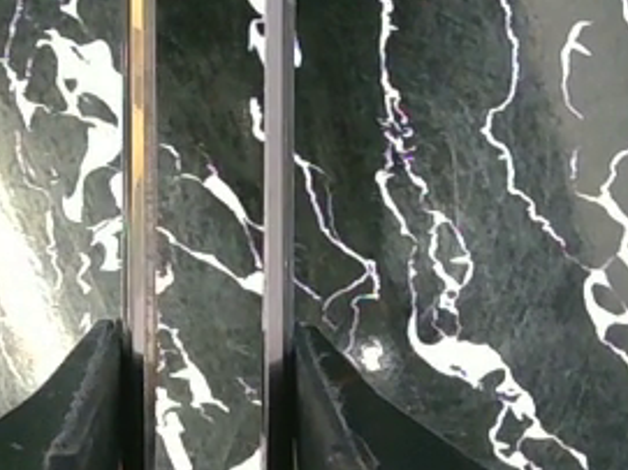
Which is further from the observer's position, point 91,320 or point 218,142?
point 91,320

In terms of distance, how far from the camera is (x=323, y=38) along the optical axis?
0.856 ft

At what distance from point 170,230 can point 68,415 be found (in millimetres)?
183

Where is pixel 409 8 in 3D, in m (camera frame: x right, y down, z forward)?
(0.026, -0.064, 0.258)

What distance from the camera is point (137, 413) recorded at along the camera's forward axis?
13.2 centimetres

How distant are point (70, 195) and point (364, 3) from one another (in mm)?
106

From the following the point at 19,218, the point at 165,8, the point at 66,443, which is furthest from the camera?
the point at 19,218

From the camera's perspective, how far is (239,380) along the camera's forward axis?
301 mm

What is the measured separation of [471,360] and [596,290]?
0.044 meters

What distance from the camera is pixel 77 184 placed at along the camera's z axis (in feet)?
0.900

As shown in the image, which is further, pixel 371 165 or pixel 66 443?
pixel 371 165

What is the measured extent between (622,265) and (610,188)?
0.025m

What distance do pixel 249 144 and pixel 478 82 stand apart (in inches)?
2.71

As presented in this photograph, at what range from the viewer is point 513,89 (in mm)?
268

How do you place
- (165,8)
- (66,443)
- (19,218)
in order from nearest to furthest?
(66,443)
(165,8)
(19,218)

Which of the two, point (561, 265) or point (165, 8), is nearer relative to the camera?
point (165, 8)

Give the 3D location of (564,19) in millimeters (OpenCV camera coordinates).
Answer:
(69, -60, 261)

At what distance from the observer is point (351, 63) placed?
0.264 m

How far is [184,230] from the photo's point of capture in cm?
28.1

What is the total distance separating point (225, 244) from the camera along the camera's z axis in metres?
0.283

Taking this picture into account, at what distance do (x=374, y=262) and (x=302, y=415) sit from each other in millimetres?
176

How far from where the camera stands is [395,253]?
0.286 metres

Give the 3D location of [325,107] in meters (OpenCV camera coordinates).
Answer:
(0.003, -0.037, 0.268)
